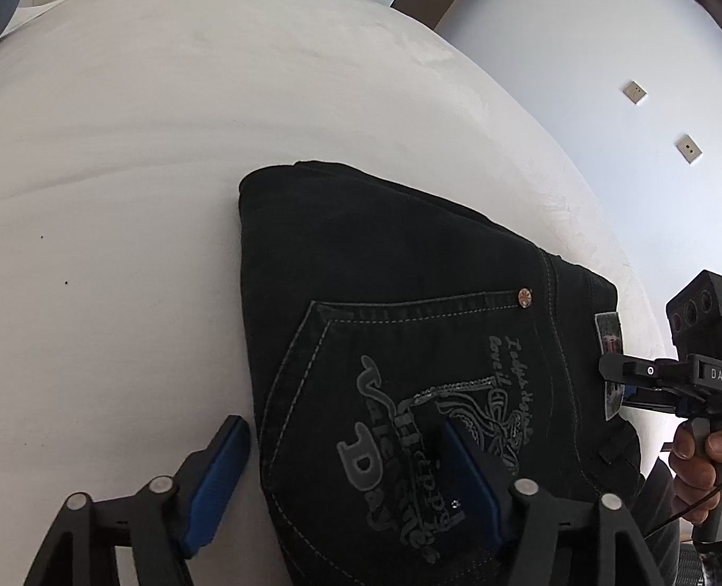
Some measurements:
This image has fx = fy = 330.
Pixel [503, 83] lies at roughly 22.9 in from the camera.
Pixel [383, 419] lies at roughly 4.3 in from the camera.
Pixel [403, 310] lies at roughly 5.2 in from the camera.
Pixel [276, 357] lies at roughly 4.3 in from the camera.
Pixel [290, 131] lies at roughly 8.2 in from the camera.
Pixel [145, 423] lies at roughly 3.7 in from the camera.
